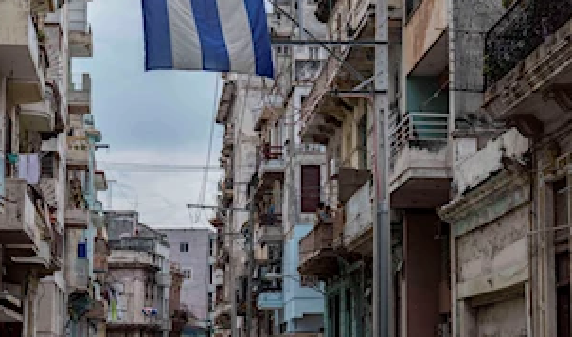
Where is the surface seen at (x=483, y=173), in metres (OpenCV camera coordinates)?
(3.53, 0.08, 25.07)

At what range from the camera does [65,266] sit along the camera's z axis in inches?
2314

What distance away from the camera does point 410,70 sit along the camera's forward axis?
3113 cm

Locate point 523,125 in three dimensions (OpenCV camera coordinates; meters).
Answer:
(3.58, -0.64, 21.15)

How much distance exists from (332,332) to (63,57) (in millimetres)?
13504

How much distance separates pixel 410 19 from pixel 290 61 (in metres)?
33.3

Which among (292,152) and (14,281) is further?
(292,152)

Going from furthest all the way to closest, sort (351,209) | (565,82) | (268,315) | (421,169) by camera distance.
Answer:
(268,315) > (351,209) > (421,169) > (565,82)

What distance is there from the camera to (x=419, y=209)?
105ft

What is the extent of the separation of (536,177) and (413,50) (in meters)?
9.80

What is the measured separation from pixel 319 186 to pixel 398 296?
67.1ft

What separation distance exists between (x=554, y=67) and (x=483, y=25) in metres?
9.31

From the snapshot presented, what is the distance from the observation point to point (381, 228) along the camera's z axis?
26347 millimetres

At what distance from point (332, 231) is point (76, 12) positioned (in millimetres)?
22453

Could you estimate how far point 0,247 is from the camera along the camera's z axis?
3425cm

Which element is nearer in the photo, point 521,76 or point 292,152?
point 521,76

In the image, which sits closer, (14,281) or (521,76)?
(521,76)

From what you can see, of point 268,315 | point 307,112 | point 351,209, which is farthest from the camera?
point 268,315

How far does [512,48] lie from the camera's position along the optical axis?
21499 millimetres

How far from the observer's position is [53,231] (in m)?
42.3

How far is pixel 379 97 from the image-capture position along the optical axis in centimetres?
2666

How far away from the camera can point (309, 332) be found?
59.3 meters

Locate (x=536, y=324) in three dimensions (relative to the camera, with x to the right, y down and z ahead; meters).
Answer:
(3.80, 2.37, 21.22)
